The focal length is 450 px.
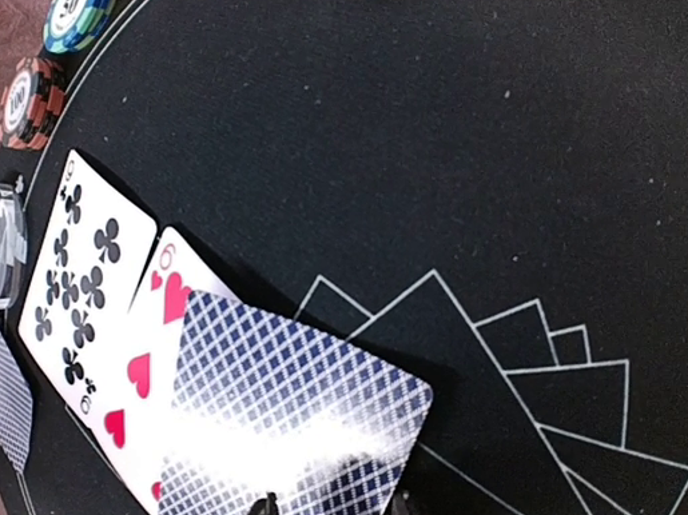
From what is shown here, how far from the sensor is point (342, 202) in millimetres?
97

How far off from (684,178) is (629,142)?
0.042 feet

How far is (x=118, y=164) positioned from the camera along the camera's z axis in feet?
0.431

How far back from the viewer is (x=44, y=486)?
0.531 ft

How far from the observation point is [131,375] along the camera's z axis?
0.414 ft

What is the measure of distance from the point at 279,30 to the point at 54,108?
4.21 inches

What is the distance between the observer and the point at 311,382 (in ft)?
0.315

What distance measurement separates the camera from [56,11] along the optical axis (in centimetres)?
14.2

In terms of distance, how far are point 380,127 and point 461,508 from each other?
0.274ft

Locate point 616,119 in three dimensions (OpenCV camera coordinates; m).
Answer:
(0.052, -0.027, 0.073)

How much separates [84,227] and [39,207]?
0.043 m

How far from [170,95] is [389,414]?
106 millimetres

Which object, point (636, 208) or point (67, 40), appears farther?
point (67, 40)

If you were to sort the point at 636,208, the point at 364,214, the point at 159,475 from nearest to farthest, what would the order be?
1. the point at 636,208
2. the point at 364,214
3. the point at 159,475

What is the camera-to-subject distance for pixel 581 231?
7.7cm

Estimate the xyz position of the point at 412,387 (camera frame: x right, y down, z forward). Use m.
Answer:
(0.014, 0.026, 0.087)

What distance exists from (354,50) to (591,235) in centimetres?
6.4

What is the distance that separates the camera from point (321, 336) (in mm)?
96

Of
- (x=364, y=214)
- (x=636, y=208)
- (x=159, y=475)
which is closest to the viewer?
(x=636, y=208)

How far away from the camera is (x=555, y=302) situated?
79 millimetres

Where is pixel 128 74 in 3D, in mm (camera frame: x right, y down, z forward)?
(-71, -62, 131)

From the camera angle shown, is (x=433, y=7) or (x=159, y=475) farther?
(x=159, y=475)
